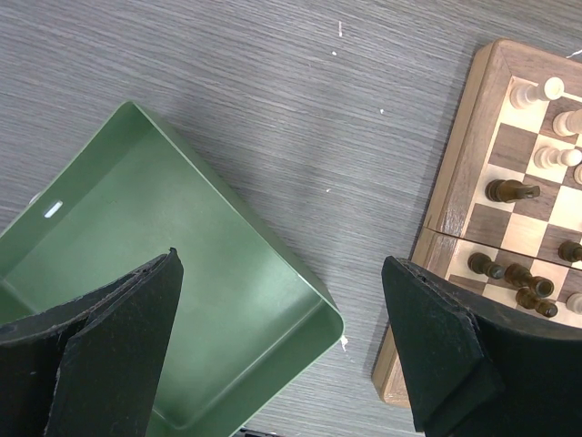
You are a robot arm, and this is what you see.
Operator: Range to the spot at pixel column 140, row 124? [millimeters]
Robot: 242 mm.
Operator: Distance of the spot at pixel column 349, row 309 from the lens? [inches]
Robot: 11.6 in.
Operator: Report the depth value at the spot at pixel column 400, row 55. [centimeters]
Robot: 26.7 cm.
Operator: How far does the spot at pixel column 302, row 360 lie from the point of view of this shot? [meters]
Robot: 0.246 m.
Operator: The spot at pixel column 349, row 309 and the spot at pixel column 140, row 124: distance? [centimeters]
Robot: 21.2 cm.
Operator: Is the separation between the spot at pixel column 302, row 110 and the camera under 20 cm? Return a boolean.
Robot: False
